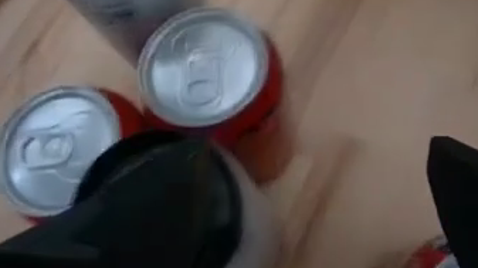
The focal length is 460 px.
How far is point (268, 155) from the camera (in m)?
0.237
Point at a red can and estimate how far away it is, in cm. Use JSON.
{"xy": [210, 61], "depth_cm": 18.7}
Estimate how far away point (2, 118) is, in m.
0.322
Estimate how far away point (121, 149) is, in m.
0.144
